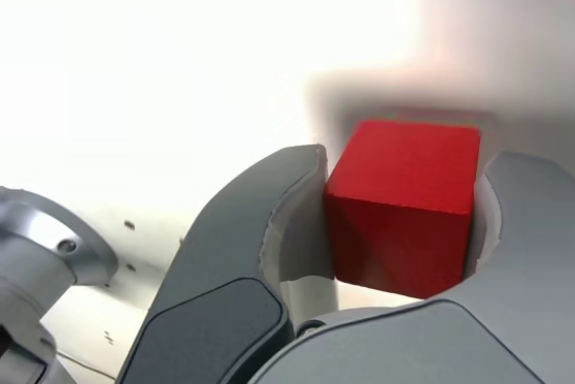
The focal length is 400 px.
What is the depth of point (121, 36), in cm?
17.1
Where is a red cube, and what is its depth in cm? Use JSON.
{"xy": [407, 202], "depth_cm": 10.0}
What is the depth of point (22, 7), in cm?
17.8
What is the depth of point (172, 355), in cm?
6.4
